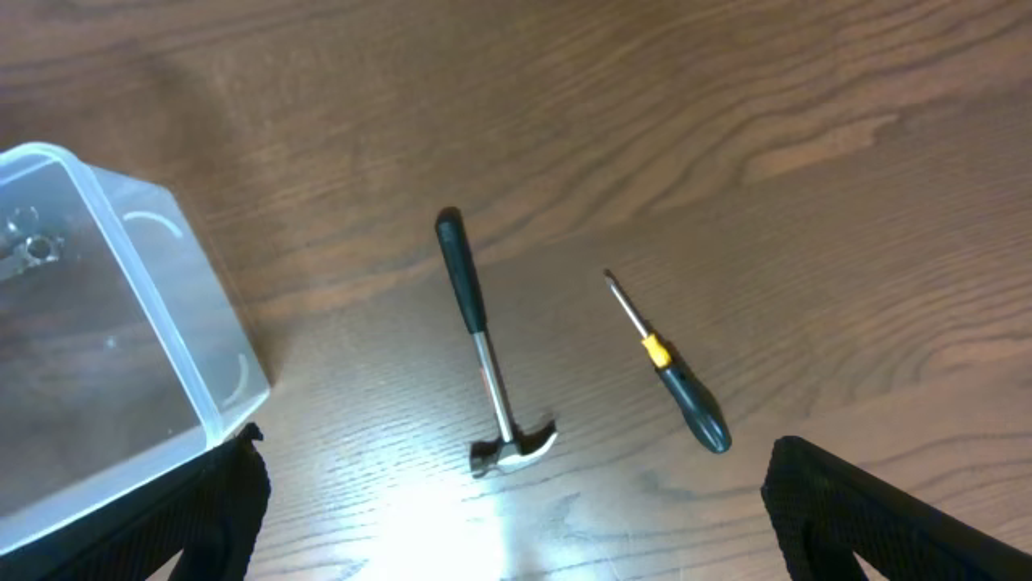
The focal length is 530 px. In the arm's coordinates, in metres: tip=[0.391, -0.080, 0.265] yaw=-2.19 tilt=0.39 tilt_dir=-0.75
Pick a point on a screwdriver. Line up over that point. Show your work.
Screwdriver: at (694, 397)
Spot straight below the gripper: (492, 321)
Error right in the image ~ 0.142 m
Error up in the image ~ -0.052 m
Image right, in the arm's axes = (cos(yaw), sin(yaw)) = (cos(-2.19), sin(-2.19)) = (-0.580, -0.814)
Image up, in the arm's axes = (-sin(yaw), cos(yaw)) = (0.814, -0.580)
Move = error right * image right + error up * image up = 0.142 * (-0.580, -0.814) + (-0.052) * (0.814, -0.580) = (-0.125, -0.085) m
Goal = tip + move = (0.391, -0.080) + (-0.125, -0.085) = (0.266, -0.165) m
Length of the move = sqrt((-0.125)**2 + (-0.085)**2) = 0.151 m
Already lined up (within 0.02 m)? 0.151 >= 0.02, so no
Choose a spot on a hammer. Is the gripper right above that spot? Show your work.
Hammer: at (503, 454)
Spot straight below the gripper: (492, 321)
Error right in the image ~ 0.008 m
Error up in the image ~ -0.094 m
Image right, in the arm's axes = (cos(yaw), sin(yaw)) = (cos(-2.19), sin(-2.19)) = (-0.580, -0.814)
Image up, in the arm's axes = (-sin(yaw), cos(yaw)) = (0.814, -0.580)
Move = error right * image right + error up * image up = 0.008 * (-0.580, -0.814) + (-0.094) * (0.814, -0.580) = (-0.081, 0.048) m
Goal = tip + move = (0.391, -0.080) + (-0.081, 0.048) = (0.310, -0.032) m
Length of the move = sqrt((-0.081)**2 + 0.048**2) = 0.094 m
Lined up (within 0.02 m)? 0.094 >= 0.02, so no
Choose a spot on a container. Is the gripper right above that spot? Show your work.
Container: at (134, 381)
Spot straight below the gripper: (492, 321)
Error right in the image ~ -0.253 m
Error up in the image ~ -0.043 m
Image right, in the arm's axes = (cos(yaw), sin(yaw)) = (cos(-2.19), sin(-2.19)) = (-0.580, -0.814)
Image up, in the arm's axes = (-sin(yaw), cos(yaw)) = (0.814, -0.580)
Move = error right * image right + error up * image up = -0.253 * (-0.580, -0.814) + (-0.043) * (0.814, -0.580) = (0.112, 0.231) m
Goal = tip + move = (0.391, -0.080) + (0.112, 0.231) = (0.503, 0.151) m
Length of the move = sqrt(0.112**2 + 0.231**2) = 0.257 m
Lined up (within 0.02 m)? 0.257 >= 0.02, so no
